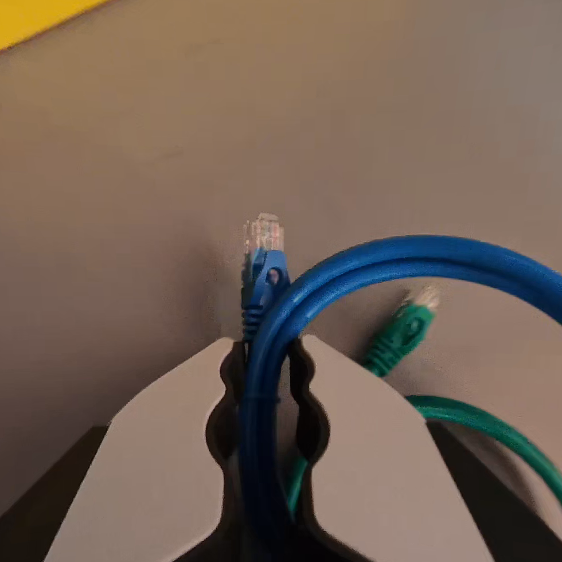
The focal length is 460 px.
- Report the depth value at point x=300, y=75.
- It's roughly 21.1 cm from the lens.
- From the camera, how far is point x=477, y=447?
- Point x=477, y=447 sits about 16.5 cm away.
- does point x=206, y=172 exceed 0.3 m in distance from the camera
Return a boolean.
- False
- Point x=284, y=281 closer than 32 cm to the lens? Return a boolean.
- True
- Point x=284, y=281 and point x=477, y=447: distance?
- Approximately 9.8 cm.
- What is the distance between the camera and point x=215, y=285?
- I'd say 17.2 cm.
